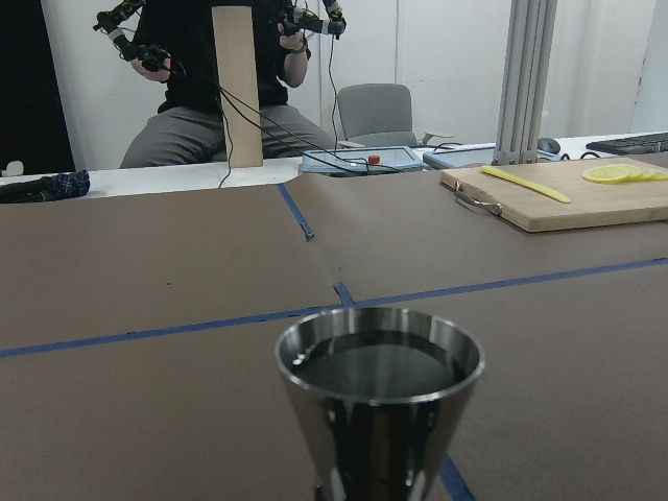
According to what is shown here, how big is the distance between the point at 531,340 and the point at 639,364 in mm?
65

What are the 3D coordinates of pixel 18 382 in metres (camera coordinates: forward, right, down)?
(0.306, -0.200, 0.082)

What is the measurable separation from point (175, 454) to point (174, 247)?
0.298 meters

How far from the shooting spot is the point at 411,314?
206 mm

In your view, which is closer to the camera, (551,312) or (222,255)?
(551,312)

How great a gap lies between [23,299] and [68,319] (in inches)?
2.63

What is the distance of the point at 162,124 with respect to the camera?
1.474 meters

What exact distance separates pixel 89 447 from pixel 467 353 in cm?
20.3

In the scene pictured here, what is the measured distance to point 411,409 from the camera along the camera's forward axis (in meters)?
0.146

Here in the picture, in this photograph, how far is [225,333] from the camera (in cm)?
35.4

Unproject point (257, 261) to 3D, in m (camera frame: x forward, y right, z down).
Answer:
(0.475, -0.076, 0.008)

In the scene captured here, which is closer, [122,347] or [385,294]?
[122,347]

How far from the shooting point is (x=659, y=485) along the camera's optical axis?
0.224 meters

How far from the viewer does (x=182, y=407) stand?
28.1 centimetres

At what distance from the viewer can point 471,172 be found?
713 millimetres

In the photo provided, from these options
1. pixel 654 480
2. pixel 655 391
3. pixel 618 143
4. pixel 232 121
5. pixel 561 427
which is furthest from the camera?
pixel 618 143

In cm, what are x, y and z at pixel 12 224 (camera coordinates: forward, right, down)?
(59.1, -39.4, -3.5)

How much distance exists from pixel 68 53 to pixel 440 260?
7.731ft

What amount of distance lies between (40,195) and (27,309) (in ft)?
2.224

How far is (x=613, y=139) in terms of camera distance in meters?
1.527

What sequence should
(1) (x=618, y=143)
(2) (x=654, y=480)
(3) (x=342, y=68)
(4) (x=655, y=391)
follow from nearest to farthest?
1. (2) (x=654, y=480)
2. (4) (x=655, y=391)
3. (1) (x=618, y=143)
4. (3) (x=342, y=68)

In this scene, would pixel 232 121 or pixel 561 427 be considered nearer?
pixel 561 427

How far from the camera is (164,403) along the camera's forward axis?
0.285m
